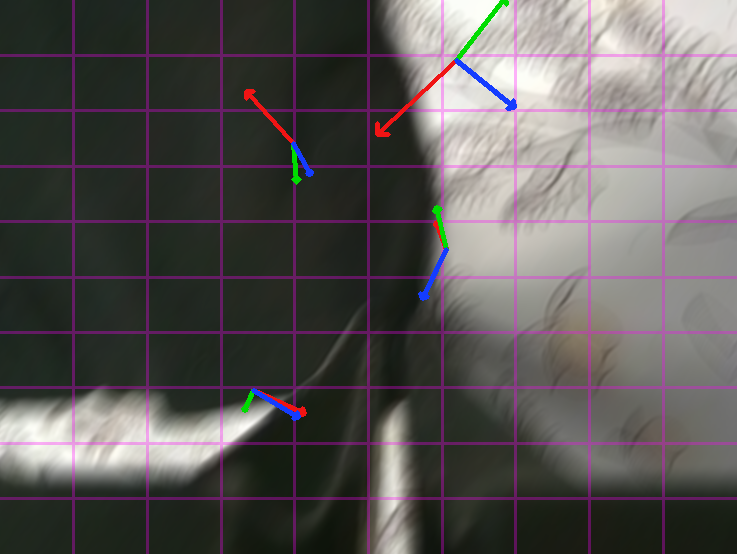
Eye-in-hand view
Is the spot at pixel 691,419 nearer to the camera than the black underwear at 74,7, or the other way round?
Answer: the spot at pixel 691,419
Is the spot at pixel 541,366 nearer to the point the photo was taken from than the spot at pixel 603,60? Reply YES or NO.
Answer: NO
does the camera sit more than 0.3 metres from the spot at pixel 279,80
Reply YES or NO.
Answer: NO
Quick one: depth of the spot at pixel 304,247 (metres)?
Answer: about 0.155 metres
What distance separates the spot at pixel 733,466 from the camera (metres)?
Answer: about 0.127 metres
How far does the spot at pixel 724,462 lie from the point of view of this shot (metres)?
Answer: about 0.128 metres
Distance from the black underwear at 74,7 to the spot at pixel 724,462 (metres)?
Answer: about 0.140 metres
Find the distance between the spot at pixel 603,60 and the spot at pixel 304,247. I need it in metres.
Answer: about 0.065 metres
